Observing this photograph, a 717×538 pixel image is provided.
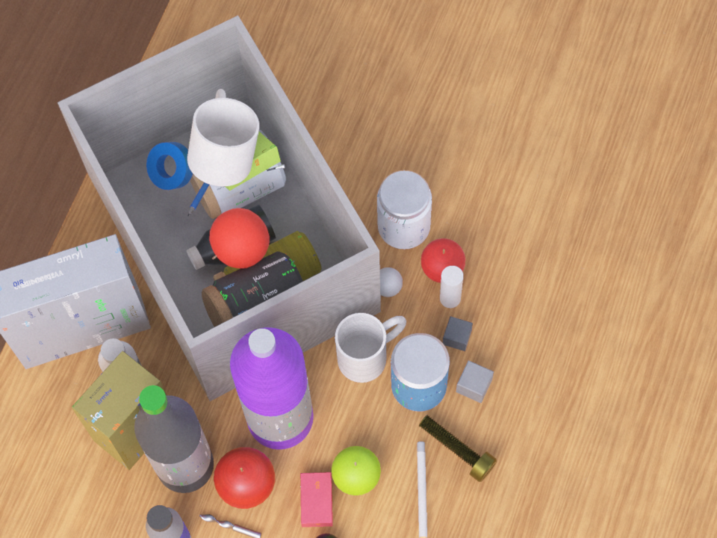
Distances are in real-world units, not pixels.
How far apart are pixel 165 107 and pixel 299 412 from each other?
0.480m

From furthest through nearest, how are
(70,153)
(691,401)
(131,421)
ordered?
(70,153)
(691,401)
(131,421)

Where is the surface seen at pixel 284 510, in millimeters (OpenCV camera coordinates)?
(-96, 313, 2051)

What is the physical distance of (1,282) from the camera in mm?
1965

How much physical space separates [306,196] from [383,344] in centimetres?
27.7

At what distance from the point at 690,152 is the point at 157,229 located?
29.69 inches

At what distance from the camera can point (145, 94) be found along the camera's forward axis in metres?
2.102

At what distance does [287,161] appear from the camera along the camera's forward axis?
220.4 centimetres

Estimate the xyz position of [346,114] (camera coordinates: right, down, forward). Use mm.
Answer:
(-18, -220, 2259)

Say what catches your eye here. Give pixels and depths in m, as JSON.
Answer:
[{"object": "can", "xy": [420, 371], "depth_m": 2.000}, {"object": "bottle", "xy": [165, 523], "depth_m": 1.905}]

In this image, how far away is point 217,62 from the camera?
6.977 feet

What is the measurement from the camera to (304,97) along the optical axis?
2270mm

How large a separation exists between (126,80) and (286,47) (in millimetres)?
329

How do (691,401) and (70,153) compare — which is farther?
(70,153)

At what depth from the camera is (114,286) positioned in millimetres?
1979

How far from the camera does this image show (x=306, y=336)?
2081 millimetres

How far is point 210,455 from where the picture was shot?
6.704 ft

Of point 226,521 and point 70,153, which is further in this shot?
point 70,153
